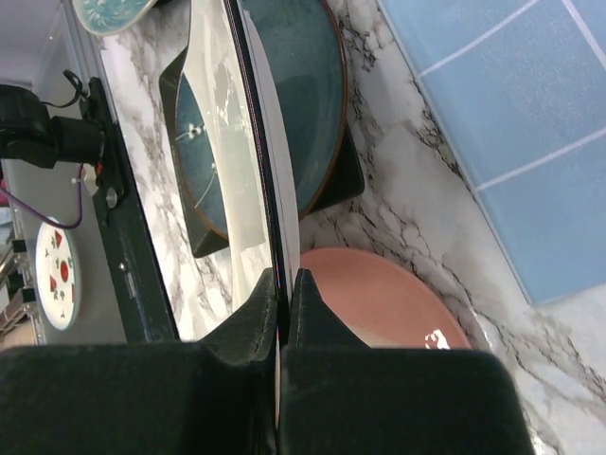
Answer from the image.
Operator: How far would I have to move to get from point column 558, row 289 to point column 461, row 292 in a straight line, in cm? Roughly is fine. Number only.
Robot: 5
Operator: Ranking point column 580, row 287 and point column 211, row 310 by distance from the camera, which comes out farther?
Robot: point column 211, row 310
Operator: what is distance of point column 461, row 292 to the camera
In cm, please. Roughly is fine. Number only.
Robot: 24
